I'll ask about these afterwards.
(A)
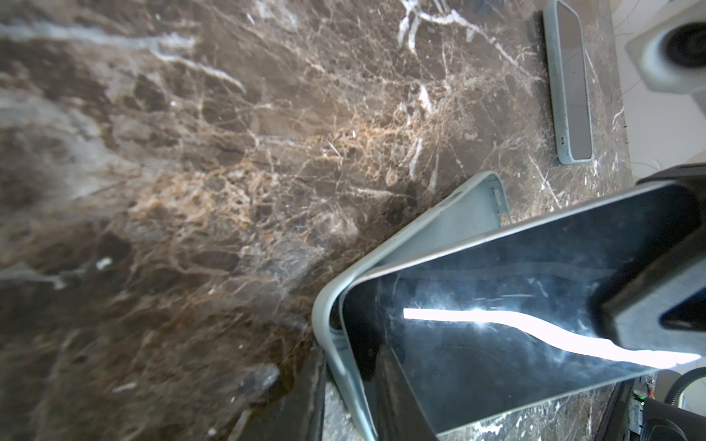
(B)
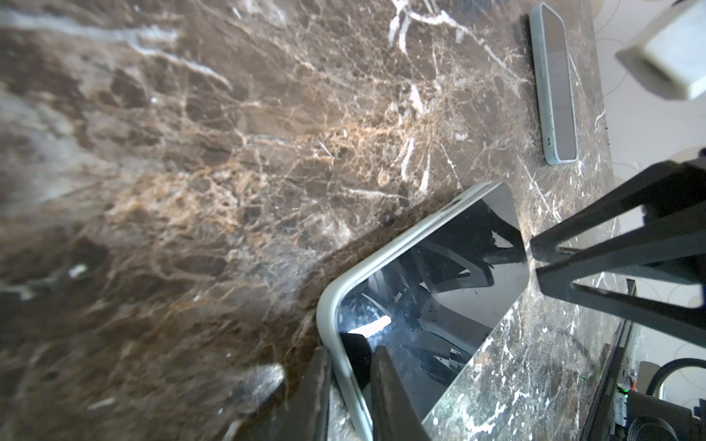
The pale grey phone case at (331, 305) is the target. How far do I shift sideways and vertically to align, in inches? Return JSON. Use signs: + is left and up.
{"left_in": 0.2, "up_in": 0.8}
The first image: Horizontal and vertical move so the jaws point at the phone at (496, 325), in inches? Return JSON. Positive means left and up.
{"left_in": -2.3, "up_in": 0.4}
